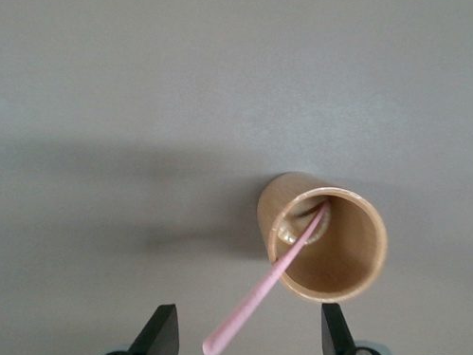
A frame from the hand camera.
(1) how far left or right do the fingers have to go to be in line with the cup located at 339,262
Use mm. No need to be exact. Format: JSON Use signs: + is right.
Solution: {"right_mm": 64}
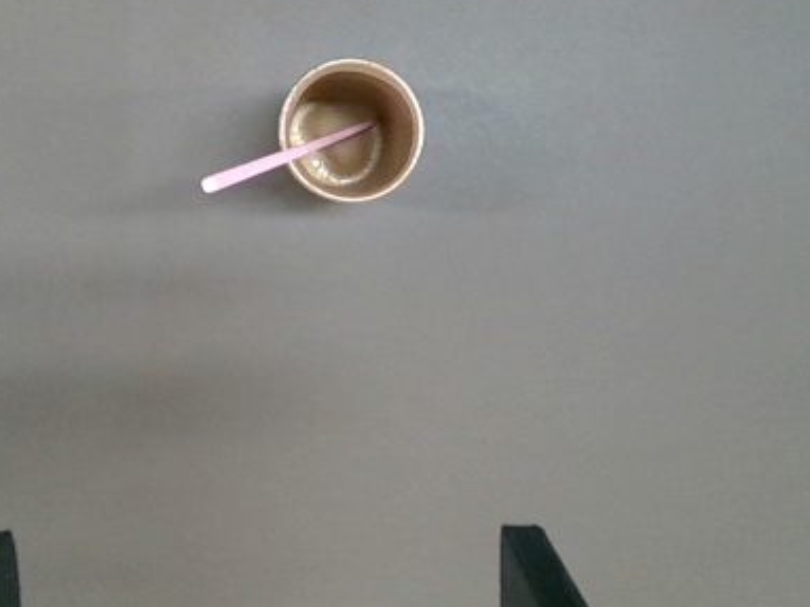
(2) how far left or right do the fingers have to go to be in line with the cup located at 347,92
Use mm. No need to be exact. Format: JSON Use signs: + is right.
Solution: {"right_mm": 36}
